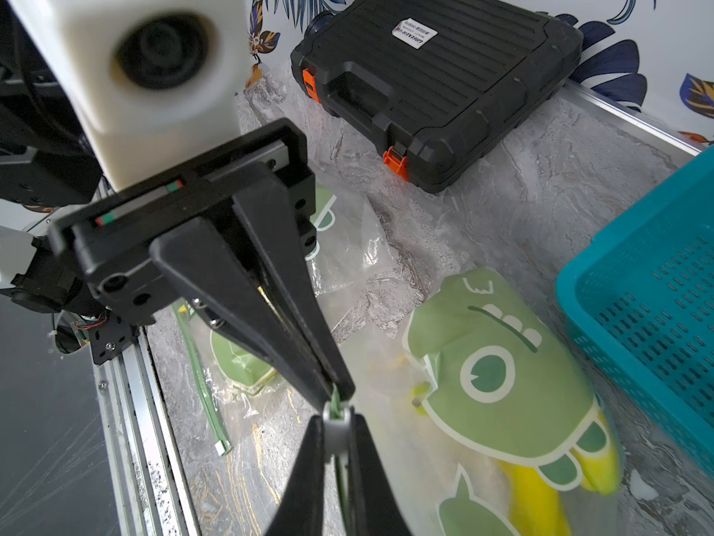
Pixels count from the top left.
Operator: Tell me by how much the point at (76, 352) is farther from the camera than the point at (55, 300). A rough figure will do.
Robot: It's 6cm farther away.
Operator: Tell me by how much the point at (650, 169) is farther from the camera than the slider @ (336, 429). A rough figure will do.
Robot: It's 32cm farther away.
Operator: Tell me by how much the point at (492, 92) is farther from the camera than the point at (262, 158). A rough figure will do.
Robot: It's 28cm farther away.
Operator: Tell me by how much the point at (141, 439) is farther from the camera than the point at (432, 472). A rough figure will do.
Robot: It's 7cm farther away.
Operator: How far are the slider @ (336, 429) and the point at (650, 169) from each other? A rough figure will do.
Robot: Somewhere around 52cm.
